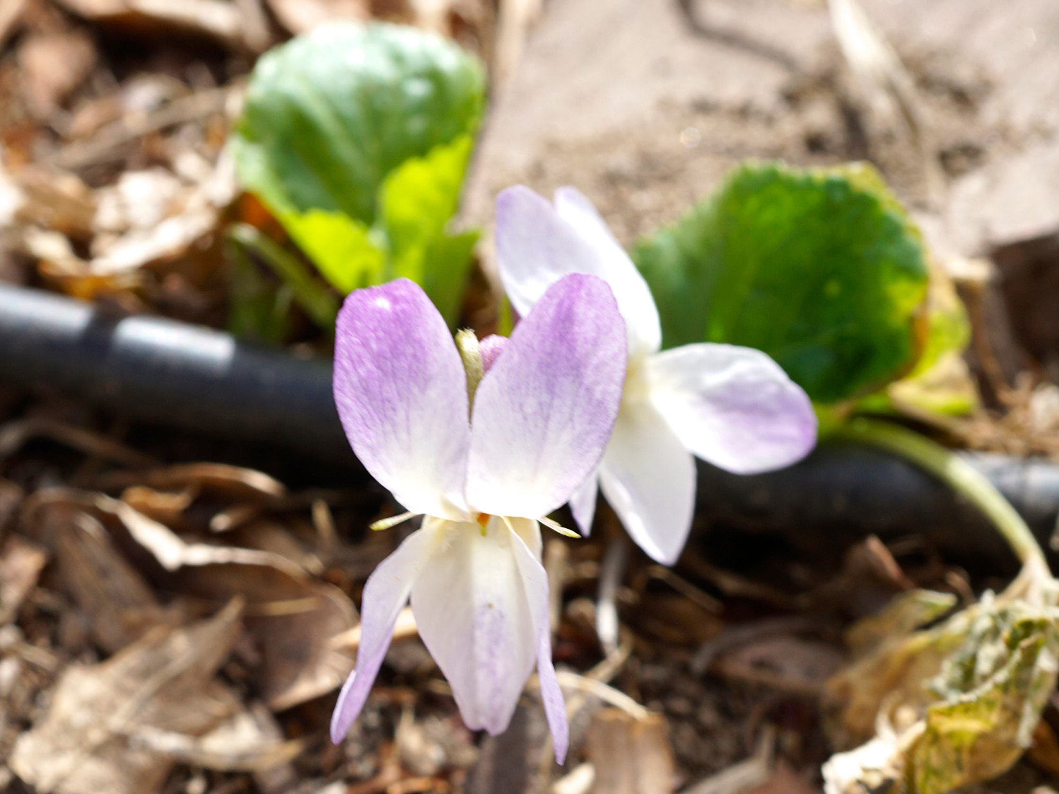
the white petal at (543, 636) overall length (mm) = 11
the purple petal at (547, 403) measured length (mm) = 11
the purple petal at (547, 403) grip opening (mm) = 6
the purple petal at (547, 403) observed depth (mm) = 78
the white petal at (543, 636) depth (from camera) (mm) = 79
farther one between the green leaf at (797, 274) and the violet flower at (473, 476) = green leaf
